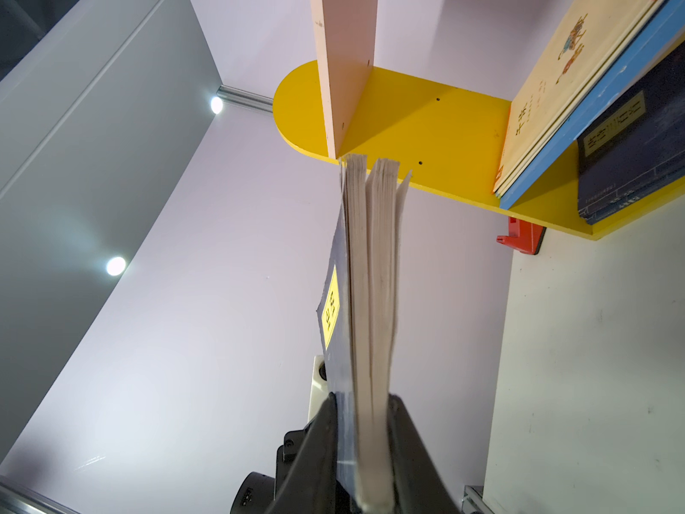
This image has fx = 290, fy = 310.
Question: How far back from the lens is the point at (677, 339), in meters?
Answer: 0.252

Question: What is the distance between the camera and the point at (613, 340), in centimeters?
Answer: 32.2

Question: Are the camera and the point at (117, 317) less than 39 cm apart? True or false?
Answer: False.

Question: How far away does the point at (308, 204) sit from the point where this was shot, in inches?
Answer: 31.8

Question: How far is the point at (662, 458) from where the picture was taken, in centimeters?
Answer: 24.1

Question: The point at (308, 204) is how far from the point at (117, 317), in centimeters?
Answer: 54.0

